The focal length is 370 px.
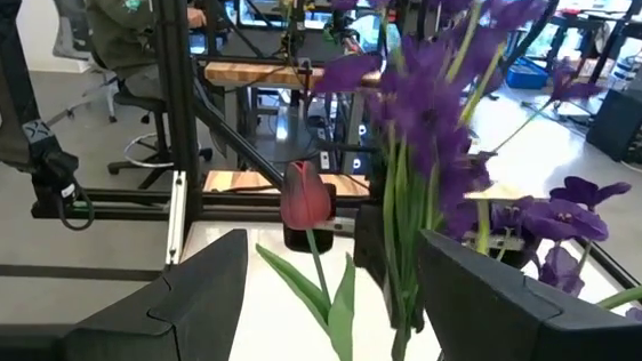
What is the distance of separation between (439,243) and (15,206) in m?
2.44

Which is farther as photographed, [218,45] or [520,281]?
[218,45]

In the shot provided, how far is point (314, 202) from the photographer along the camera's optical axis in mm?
264

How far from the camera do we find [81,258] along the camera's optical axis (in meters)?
1.62

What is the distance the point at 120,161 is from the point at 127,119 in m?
0.73

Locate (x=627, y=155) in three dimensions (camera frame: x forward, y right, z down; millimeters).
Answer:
(2964, 2386, -190)

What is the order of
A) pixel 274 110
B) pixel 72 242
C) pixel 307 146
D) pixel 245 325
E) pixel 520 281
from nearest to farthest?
pixel 520 281, pixel 245 325, pixel 72 242, pixel 307 146, pixel 274 110

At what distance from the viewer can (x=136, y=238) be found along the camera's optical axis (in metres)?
1.76

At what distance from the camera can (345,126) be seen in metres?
1.85

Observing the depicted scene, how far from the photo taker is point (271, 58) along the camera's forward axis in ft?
5.32

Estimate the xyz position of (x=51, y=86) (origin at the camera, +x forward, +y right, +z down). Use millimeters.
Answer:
(3288, -2494, -874)

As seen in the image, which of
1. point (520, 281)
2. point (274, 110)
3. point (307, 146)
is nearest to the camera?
point (520, 281)

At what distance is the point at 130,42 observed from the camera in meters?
1.75

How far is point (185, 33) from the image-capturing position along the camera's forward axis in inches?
19.74

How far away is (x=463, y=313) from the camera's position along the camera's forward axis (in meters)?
0.08

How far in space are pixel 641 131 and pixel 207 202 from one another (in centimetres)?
342.8

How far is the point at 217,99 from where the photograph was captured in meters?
1.64

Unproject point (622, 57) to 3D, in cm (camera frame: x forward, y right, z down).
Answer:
(352.7, 278.0, -113.4)

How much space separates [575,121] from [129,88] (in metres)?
3.85

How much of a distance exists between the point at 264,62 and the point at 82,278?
1.22 meters

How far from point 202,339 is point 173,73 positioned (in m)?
0.53

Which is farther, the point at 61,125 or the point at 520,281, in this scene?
the point at 61,125

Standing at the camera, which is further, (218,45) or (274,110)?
(274,110)
